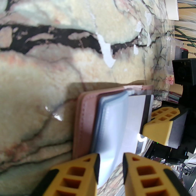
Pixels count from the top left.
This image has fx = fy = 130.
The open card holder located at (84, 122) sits 3.4 centimetres from the gripper's fingertips.
